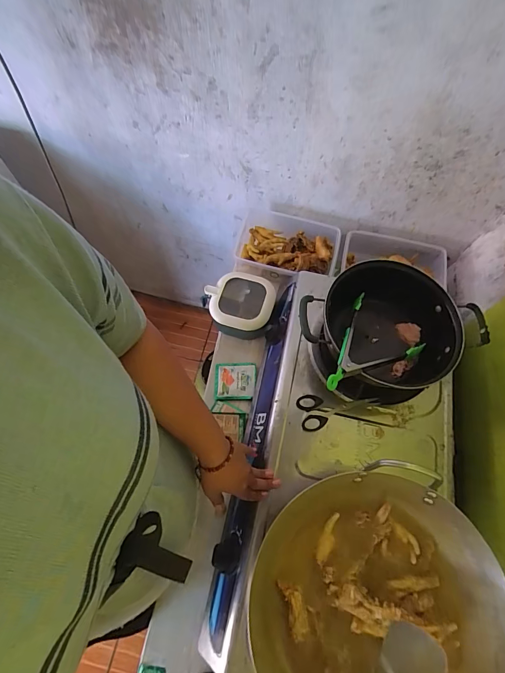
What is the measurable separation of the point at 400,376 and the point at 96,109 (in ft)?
2.759

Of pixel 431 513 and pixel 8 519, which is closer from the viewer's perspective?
pixel 8 519

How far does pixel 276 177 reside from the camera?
81.6 centimetres

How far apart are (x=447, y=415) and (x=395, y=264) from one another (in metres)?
0.297

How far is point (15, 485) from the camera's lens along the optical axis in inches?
7.76

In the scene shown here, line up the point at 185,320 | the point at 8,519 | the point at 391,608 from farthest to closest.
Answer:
the point at 185,320 → the point at 391,608 → the point at 8,519

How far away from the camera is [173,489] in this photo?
0.420 metres

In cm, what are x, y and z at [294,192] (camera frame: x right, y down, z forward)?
(9.9, -34.4, 84.3)

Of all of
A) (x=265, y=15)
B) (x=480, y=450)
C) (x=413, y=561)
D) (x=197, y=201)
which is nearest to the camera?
(x=413, y=561)

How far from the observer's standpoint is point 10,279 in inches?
8.40

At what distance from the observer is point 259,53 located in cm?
59.3

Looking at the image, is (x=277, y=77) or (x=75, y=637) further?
(x=277, y=77)

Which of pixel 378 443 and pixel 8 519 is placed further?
pixel 378 443

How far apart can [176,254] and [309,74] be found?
28.40 inches

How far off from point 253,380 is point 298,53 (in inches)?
23.15

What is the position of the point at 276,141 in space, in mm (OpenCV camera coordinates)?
(50, -402, 729)

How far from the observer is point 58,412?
22.2 centimetres

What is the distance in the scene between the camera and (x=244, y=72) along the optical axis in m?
0.623

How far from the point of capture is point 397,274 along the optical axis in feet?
2.080

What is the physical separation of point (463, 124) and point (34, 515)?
0.779m

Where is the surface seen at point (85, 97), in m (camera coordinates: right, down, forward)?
(-0.352, -0.504, 0.745)

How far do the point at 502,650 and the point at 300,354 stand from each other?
493mm

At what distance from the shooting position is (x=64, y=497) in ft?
0.721
